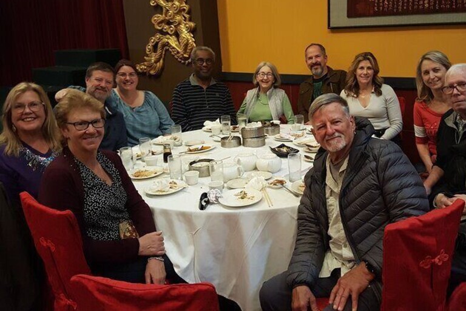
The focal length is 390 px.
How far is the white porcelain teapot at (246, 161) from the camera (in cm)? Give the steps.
Opposite edges: (233, 160), (256, 160)
Actual size ≈ 12.4 cm
Size in the image = 256 − 233 = 23 px
Depth = focal length × actual size ÷ size in the image = 390 × 12.4 ÷ 23 = 210.3 cm
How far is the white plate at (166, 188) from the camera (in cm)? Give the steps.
Opposite edges: (145, 190), (187, 185)
Actual size ≈ 20.5 cm
Size in the image = √((187 − 145)² + (190 − 185)²) = 42 px
Depth = focal length × actual size ÷ size in the image = 390 × 20.5 ÷ 42 = 190.4 cm
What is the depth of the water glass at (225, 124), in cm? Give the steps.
Opposite edges: (225, 115), (226, 135)
Actual size ≈ 14.4 cm
Size in the image = √((226 − 225)² + (135 − 115)²) = 20 px
Depth = focal length × actual size ÷ size in the image = 390 × 14.4 ÷ 20 = 280.8 cm
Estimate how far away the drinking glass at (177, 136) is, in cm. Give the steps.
Opposite edges: (175, 124), (177, 146)
Actual size ≈ 15.5 cm
Size in the image = √((177 − 175)² + (146 − 124)²) = 22 px
Depth = focal length × actual size ÷ size in the image = 390 × 15.5 ÷ 22 = 274.8 cm
